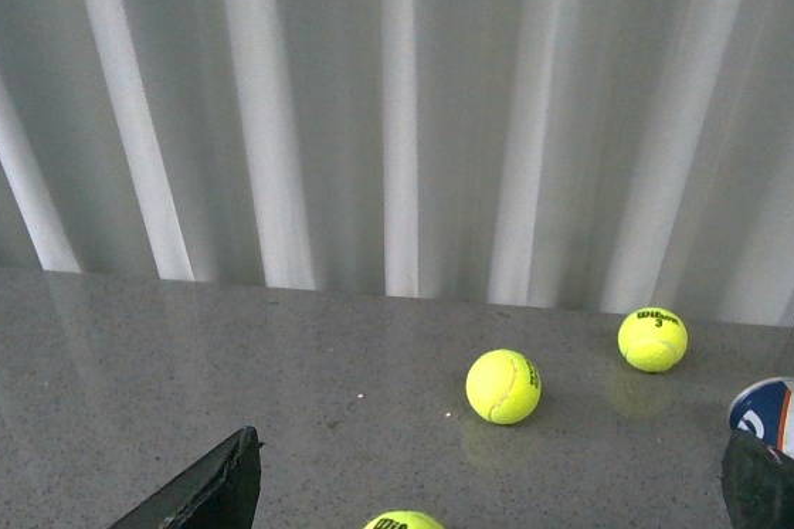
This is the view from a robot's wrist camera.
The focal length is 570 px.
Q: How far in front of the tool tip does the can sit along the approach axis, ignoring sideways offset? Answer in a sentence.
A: The approach-axis offset between the TCP and the can is 10.0 inches.
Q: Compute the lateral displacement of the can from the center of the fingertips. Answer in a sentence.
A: Laterally, the can lies away from the gripper tips by 9.7 inches right.
